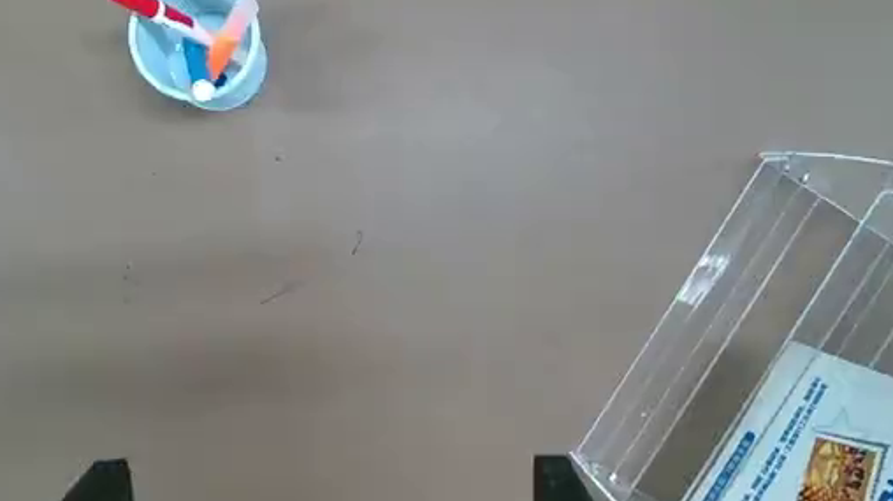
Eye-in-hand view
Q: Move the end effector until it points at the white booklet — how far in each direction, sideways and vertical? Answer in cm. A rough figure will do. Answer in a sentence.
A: The gripper is lined up with the white booklet once it moves 30 cm to the right and 15 cm down.
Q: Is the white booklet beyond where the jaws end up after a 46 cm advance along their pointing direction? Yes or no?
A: No
